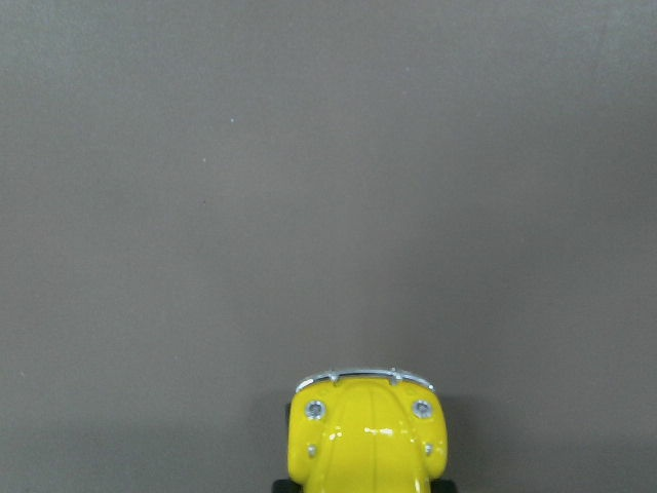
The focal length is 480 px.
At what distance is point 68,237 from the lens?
199 millimetres

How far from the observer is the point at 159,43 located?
19.6cm

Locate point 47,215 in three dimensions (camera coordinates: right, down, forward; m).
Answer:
(-0.117, -0.014, 0.198)

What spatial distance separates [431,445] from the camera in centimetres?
14.3

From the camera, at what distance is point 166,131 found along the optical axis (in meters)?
0.20

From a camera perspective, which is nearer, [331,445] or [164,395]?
[331,445]

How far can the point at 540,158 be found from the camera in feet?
0.67

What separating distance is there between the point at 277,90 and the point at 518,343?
15.1cm

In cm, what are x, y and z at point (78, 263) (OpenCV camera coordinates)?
(-10.5, 0.6, 20.0)

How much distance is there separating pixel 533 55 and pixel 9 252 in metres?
0.23

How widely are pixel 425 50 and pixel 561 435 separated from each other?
180 millimetres

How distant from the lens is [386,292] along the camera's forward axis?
0.21 m

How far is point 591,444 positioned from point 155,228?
0.707ft

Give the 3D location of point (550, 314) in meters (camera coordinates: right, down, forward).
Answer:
(0.098, 0.029, 0.210)

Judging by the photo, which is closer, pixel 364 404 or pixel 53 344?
pixel 364 404

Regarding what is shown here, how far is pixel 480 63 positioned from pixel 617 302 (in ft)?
0.40

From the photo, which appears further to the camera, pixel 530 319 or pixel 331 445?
pixel 530 319

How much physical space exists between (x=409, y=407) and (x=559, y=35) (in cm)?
16.7

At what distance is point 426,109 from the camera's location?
7.94 inches

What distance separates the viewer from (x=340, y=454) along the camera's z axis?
0.14m

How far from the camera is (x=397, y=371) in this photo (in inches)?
6.42
